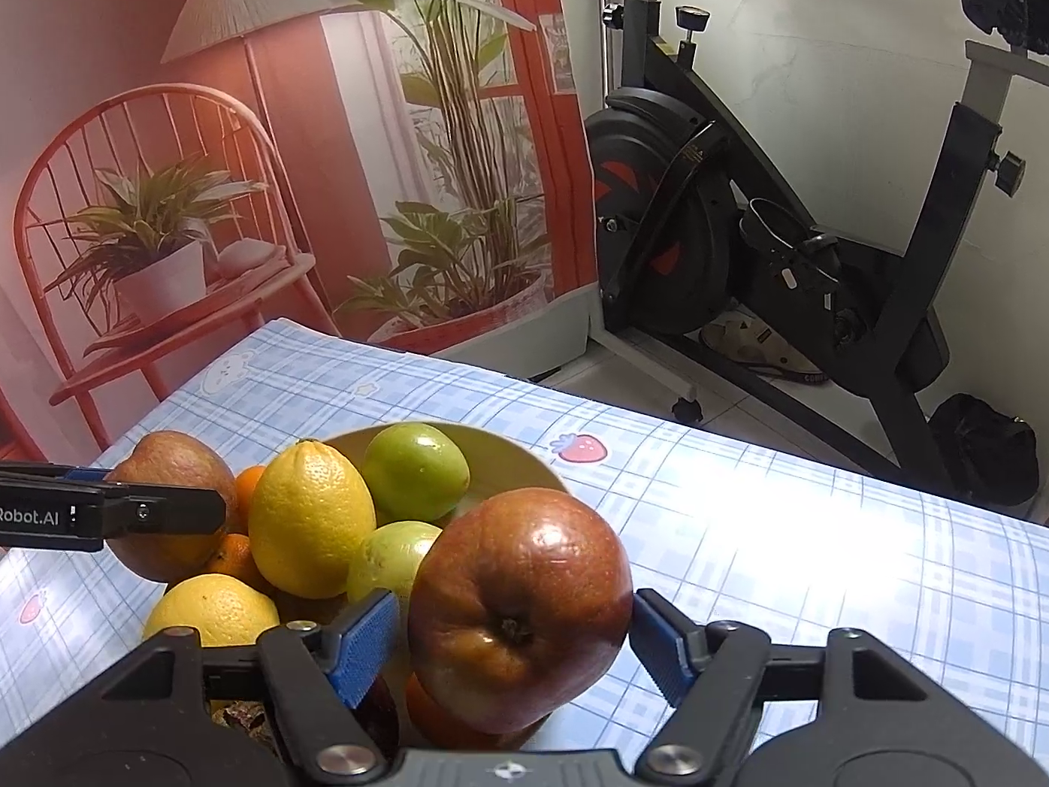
To place the apple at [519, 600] at the lemon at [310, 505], which direction across the image would it travel, left or right?
Left
Which vertical direction in the frame gets the apple over to the beige plate at [498, 464]?
Up
Against the lemon, is the beige plate at [498, 464] positioned right or left in this shot?
Right
If someone dragged the beige plate at [498, 464] to the apple, would that drag bring the object closer to the camera or farther from it?
Closer
